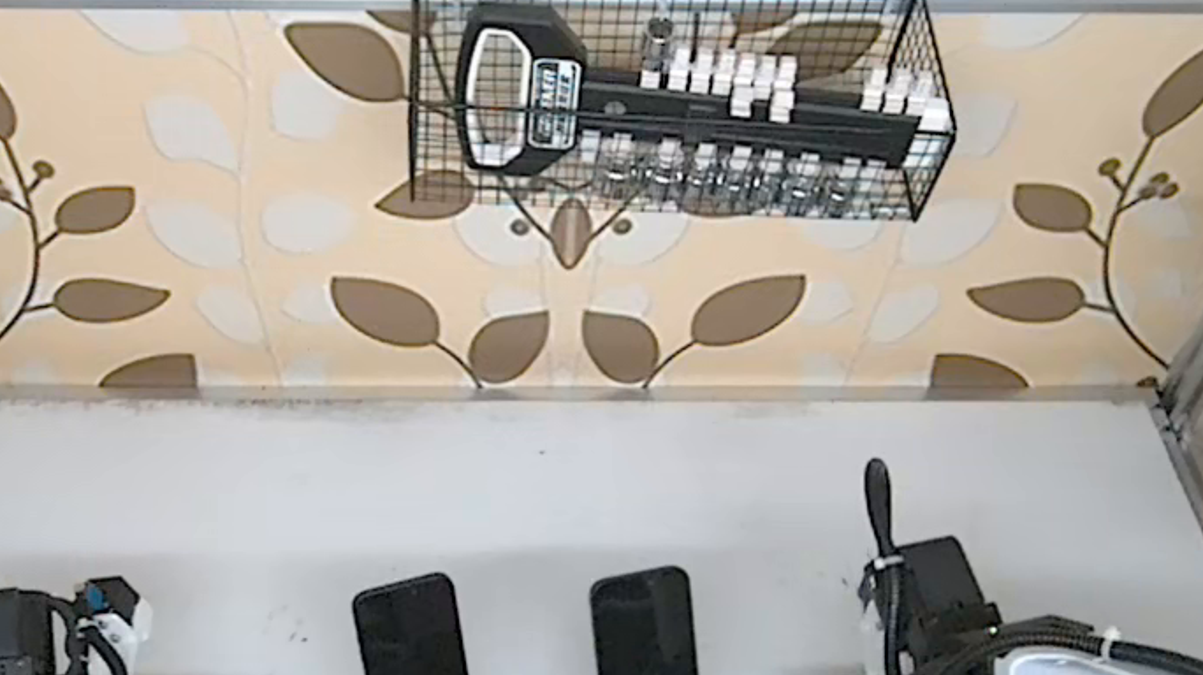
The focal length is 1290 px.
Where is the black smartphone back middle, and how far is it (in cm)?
(642, 617), 88.2 cm
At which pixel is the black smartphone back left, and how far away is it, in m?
(415, 628), 0.875 m
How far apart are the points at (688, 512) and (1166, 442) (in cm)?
46.3
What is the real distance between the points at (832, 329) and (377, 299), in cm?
42.4
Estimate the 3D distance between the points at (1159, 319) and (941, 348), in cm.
19.4
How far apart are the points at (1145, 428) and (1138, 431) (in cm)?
0.9
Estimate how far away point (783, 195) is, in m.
0.900
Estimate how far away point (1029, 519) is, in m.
1.139
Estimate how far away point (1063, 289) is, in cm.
116.4
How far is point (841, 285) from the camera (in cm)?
116.7
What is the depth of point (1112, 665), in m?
0.644
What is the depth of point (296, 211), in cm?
110.6
